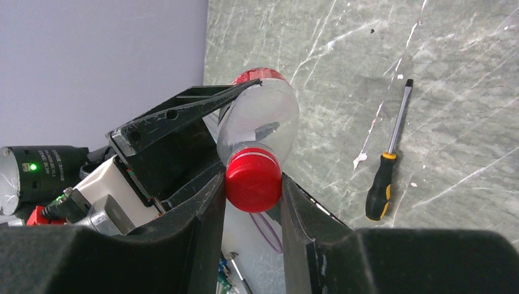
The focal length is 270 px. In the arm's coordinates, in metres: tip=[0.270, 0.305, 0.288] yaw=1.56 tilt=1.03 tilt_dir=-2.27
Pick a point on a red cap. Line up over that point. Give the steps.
Red cap: pixel (253, 176)
Where the gripper would land: (445, 120)
Gap right in the picture ~ 0.012 m, after correcting for the viewing angle (in raw pixels, the point is left of the landing spot)
Gap up in the picture ~ 0.007 m, after correcting for the viewing angle (in raw pixels, the point is below the landing spot)
Picture right, in the arm's axes = (cos(yaw), sin(yaw)) = (cos(1.56), sin(1.56)) = (0.011, 1.000)
Picture up, in the arm's axes = (-sin(yaw), cos(yaw)) = (-1.000, 0.011)
Move = gap right * picture right + gap up * picture up = 0.012 * (0.011, 1.000) + 0.007 * (-1.000, 0.011) = (-0.007, 0.012) m
New position = tip + move = (0.270, 0.305) + (-0.007, 0.012) = (0.263, 0.317) m
Length of the move = sqrt((-0.007)**2 + 0.012**2) = 0.014 m
Lined up to begin with (within 0.02 m)? 0.014 < 0.02, so yes
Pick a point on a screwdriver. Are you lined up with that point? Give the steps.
Screwdriver: pixel (379, 193)
Where the gripper would land: (445, 120)
Gap right in the picture ~ -0.054 m
Gap up in the picture ~ -0.108 m
Picture right, in the arm's axes = (cos(yaw), sin(yaw)) = (cos(1.56), sin(1.56)) = (0.011, 1.000)
Picture up, in the arm's axes = (-sin(yaw), cos(yaw)) = (-1.000, 0.011)
Move = gap right * picture right + gap up * picture up = -0.054 * (0.011, 1.000) + (-0.108) * (-1.000, 0.011) = (0.107, -0.055) m
New position = tip + move = (0.270, 0.305) + (0.107, -0.055) = (0.377, 0.250) m
Length of the move = sqrt(0.107**2 + (-0.055)**2) = 0.120 m
Lined up (within 0.02 m)? 0.120 >= 0.02, so no
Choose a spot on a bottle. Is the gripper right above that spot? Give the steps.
Bottle: pixel (258, 120)
Where the gripper would land: (445, 120)
Gap right in the picture ~ -0.040 m
Gap up in the picture ~ 0.023 m
Picture right, in the arm's axes = (cos(yaw), sin(yaw)) = (cos(1.56), sin(1.56)) = (0.011, 1.000)
Picture up, in the arm's axes = (-sin(yaw), cos(yaw)) = (-1.000, 0.011)
Move = gap right * picture right + gap up * picture up = -0.040 * (0.011, 1.000) + 0.023 * (-1.000, 0.011) = (-0.023, -0.040) m
New position = tip + move = (0.270, 0.305) + (-0.023, -0.040) = (0.247, 0.265) m
Length of the move = sqrt((-0.023)**2 + (-0.040)**2) = 0.046 m
Lined up (within 0.02 m)? 0.046 >= 0.02, so no
